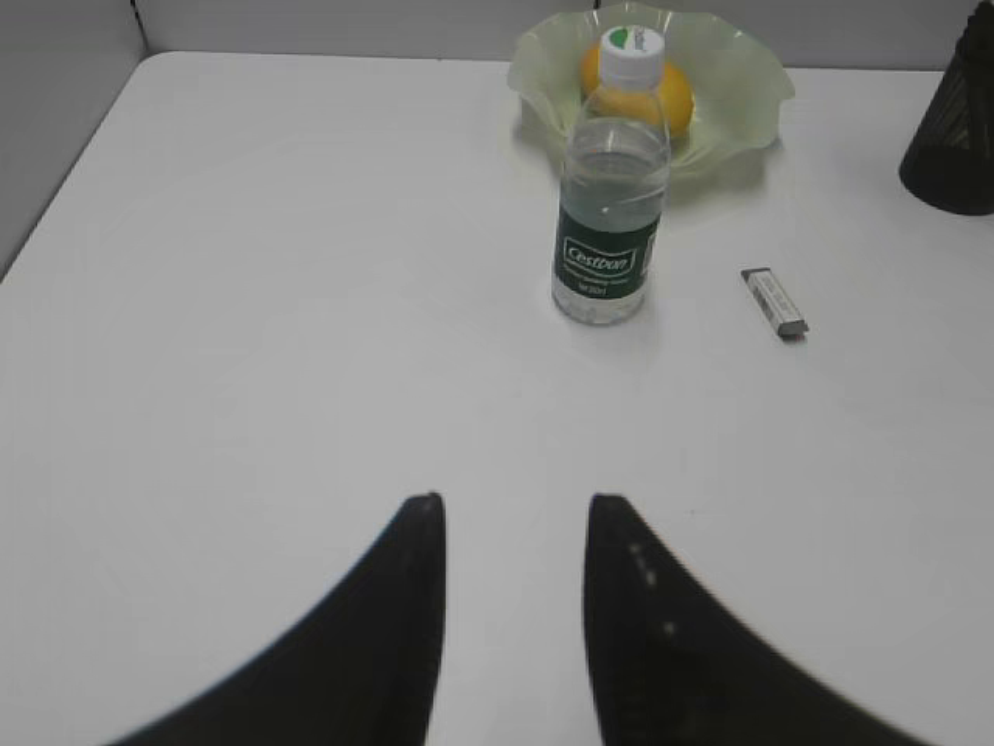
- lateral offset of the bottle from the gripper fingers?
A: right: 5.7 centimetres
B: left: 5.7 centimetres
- A
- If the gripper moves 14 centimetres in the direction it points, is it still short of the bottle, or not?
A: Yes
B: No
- A
